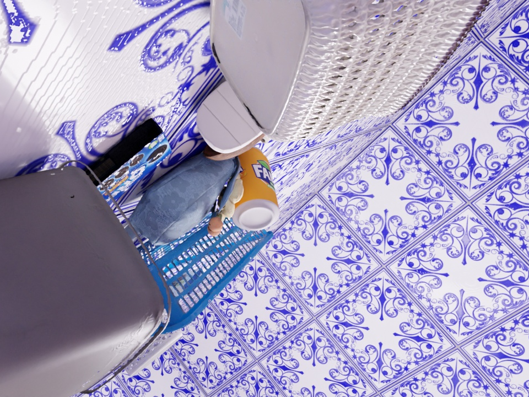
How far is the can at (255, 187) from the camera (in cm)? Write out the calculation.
Opposite edges: (256, 148), (248, 230)
Actual span across the line of sight ≈ 14.3 cm
Span in the image = √((256 − 248)² + (230 − 148)²) = 82 px
Focal length ≈ 510 px
Distance = focal length × actual span / span in the image = 510 × 14.3 / 82 = 88.9 cm
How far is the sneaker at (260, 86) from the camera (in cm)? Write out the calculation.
Opposite edges: (229, 0), (229, 153)
Actual span across the line of sight ≈ 19.6 cm
Span in the image = 153 − 0 = 153 px
Distance = focal length × actual span / span in the image = 510 × 19.6 / 153 = 65.3 cm
